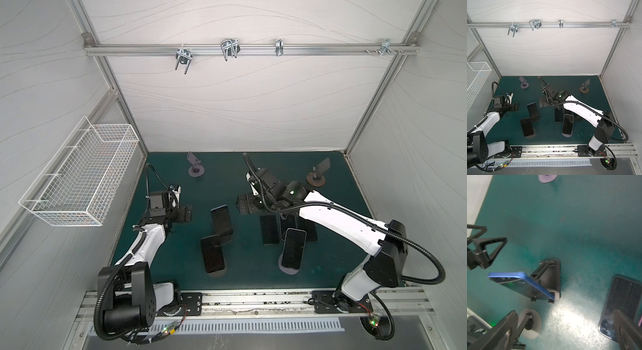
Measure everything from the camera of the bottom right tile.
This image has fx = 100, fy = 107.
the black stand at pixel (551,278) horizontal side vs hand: Left.
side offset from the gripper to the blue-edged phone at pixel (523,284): 2.7 inches to the left.
